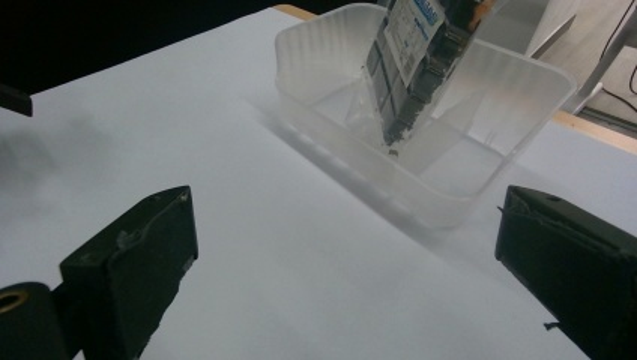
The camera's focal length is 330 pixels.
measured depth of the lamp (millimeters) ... not in this picture
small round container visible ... nope
depth reading for the bagged board (millimeters) ... 249
